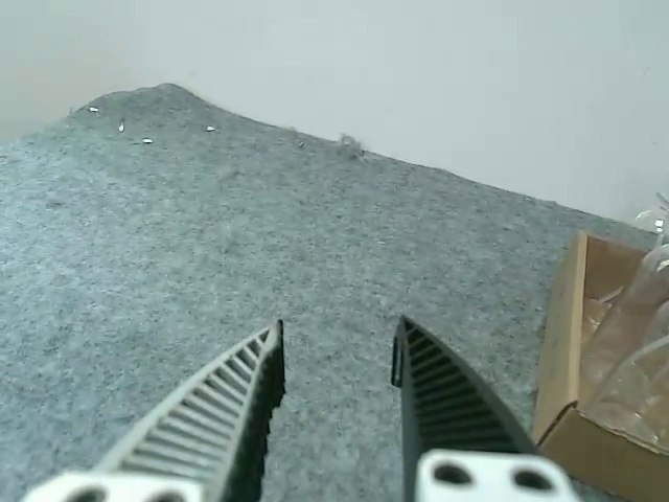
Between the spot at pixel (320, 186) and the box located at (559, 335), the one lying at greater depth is the spot at pixel (320, 186).
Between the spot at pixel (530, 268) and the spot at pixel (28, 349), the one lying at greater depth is the spot at pixel (530, 268).
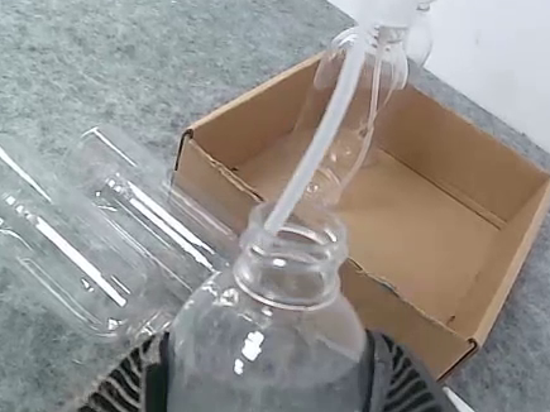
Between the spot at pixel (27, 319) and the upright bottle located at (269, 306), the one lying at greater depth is the spot at pixel (27, 319).
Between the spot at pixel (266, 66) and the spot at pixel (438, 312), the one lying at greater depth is the spot at pixel (266, 66).
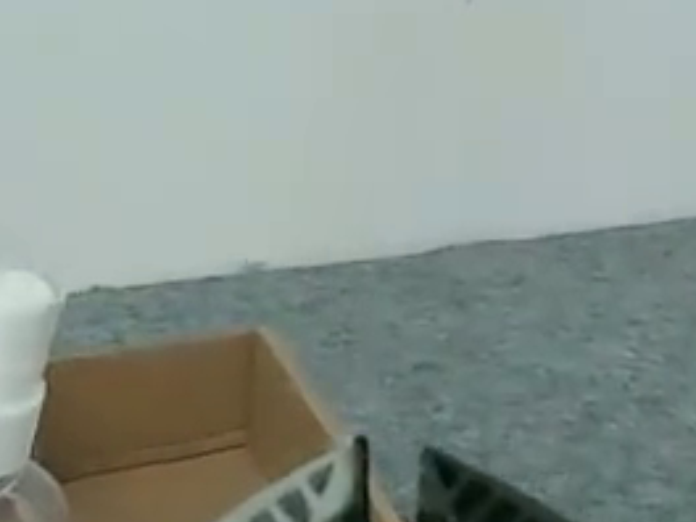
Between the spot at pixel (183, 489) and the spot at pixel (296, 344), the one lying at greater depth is the spot at pixel (296, 344).
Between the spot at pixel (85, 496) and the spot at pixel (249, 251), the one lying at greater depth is the spot at pixel (249, 251).
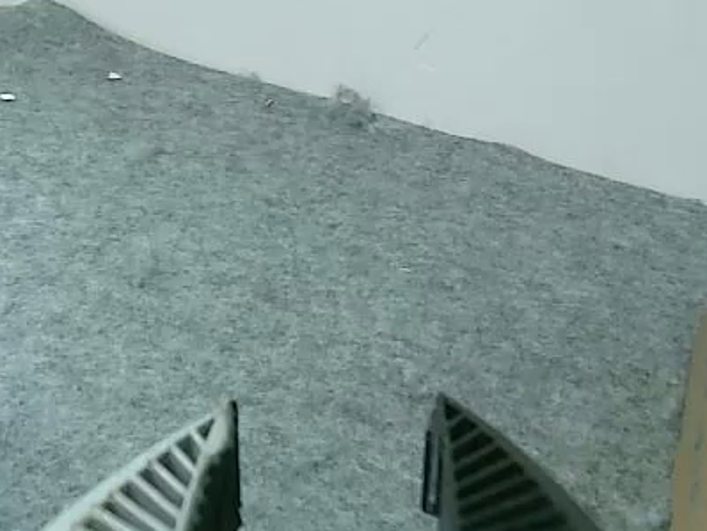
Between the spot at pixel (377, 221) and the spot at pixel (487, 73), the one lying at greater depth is the spot at pixel (487, 73).
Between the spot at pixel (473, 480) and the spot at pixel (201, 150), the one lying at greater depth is the spot at pixel (201, 150).
